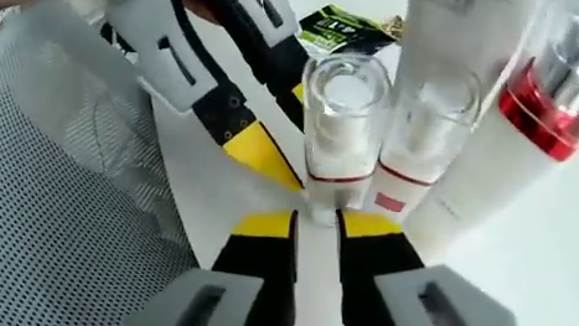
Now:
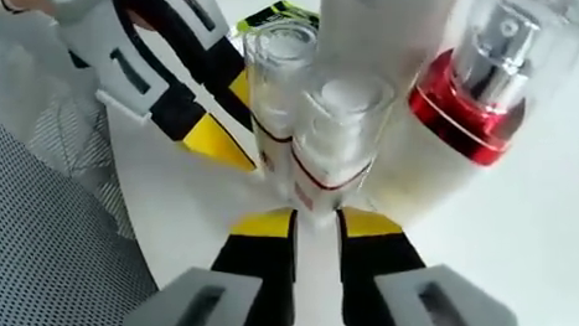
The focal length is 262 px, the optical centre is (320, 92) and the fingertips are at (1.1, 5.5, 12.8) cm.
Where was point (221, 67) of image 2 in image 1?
[286, 68]
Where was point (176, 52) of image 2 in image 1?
[239, 47]
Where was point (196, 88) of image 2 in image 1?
[253, 89]
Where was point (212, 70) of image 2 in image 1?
[276, 70]
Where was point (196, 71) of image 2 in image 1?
[259, 69]
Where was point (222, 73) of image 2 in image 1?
[286, 75]
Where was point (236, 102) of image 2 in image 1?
[297, 107]
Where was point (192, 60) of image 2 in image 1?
[256, 57]
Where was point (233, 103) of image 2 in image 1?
[294, 108]
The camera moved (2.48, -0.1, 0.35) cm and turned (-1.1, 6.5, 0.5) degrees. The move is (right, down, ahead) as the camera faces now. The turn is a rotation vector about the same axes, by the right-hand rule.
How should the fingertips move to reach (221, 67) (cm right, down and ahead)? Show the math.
Match in image 1: (286, 68)
Lens distortion: too large to triangulate
Depth by eye: about 13.6 cm
Right of the camera: about -5.4 cm
Down from the camera: about -1.4 cm
Offset = (right, down, depth) - fingertips = (-5.4, -1.4, 13.6) - (1.1, 5.5, 12.8) = (-6.5, -6.9, 0.8) cm
Between the fingers? no
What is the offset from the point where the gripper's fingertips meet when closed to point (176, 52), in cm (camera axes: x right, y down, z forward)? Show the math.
Match in image 1: (239, 47)
Lens distortion: too large to triangulate
Depth by eye: about 13.7 cm
Right of the camera: about -8.5 cm
Down from the camera: about -2.4 cm
Offset = (right, down, depth) - fingertips = (-8.5, -2.4, 13.7) - (1.1, 5.5, 12.8) = (-9.6, -7.9, 0.9) cm
Between the fingers? no
